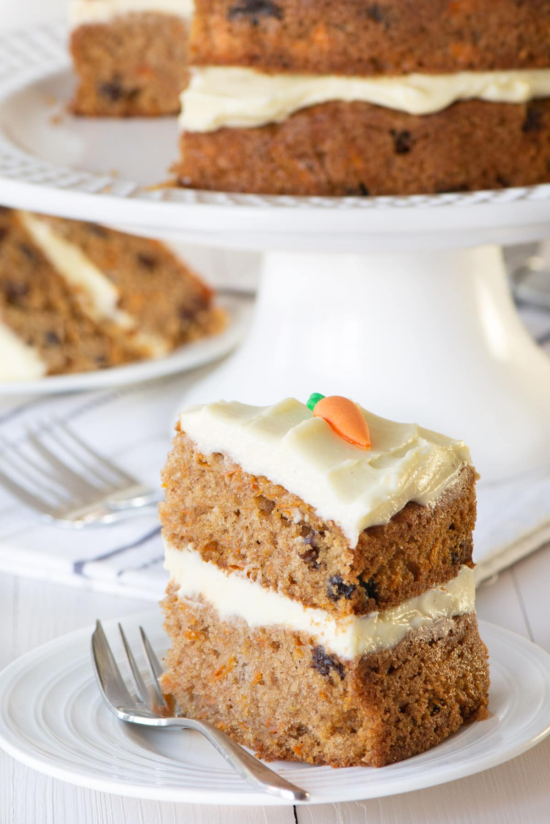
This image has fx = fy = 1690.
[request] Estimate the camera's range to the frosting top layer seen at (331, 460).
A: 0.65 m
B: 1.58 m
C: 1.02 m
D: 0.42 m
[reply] D
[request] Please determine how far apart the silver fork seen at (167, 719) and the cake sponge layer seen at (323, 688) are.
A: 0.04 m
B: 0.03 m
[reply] A
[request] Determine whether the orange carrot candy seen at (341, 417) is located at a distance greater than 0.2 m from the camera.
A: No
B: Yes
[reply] B
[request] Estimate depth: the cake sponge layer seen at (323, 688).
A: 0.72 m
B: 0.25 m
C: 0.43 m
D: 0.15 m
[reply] C
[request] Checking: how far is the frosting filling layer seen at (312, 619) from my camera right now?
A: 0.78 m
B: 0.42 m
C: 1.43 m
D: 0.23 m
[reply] B
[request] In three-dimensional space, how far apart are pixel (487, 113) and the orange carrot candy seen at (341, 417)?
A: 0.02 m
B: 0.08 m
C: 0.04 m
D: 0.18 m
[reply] D
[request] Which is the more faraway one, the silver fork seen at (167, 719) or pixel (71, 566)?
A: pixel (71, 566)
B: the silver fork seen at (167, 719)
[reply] A
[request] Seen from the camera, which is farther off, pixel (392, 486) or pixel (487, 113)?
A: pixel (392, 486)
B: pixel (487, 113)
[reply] B
